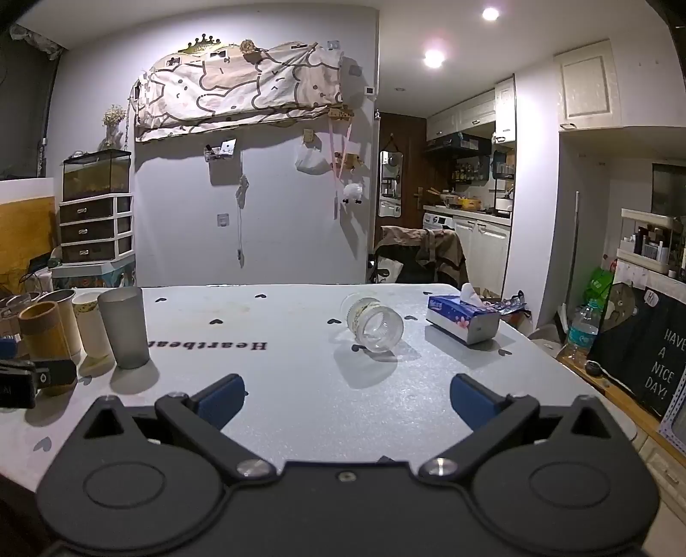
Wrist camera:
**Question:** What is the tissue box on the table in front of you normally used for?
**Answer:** It is normally used for holding and dispensing tissues.

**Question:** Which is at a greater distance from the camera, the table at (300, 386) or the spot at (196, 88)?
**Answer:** the spot at (196, 88)

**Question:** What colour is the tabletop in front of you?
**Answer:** The tabletop is white.

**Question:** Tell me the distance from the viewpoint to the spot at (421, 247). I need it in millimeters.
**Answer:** around 1448 mm

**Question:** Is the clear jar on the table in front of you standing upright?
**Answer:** No, the clear jar is lying on its side.

